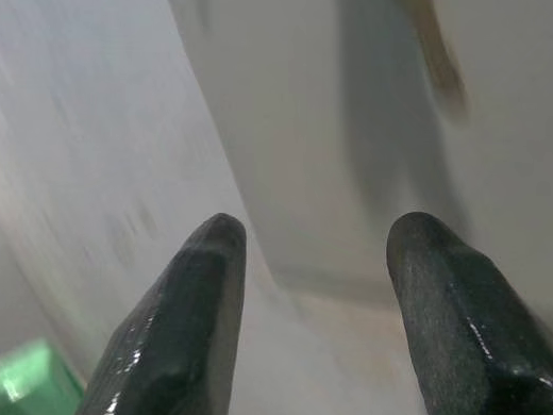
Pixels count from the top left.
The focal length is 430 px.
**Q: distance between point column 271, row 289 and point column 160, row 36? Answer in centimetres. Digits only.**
12.5

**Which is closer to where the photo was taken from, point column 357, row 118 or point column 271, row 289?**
point column 357, row 118

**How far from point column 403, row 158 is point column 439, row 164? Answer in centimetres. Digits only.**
1.1

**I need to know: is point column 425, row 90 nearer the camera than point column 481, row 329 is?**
No

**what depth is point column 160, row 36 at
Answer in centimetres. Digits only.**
19.0

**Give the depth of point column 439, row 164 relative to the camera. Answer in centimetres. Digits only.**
10.9

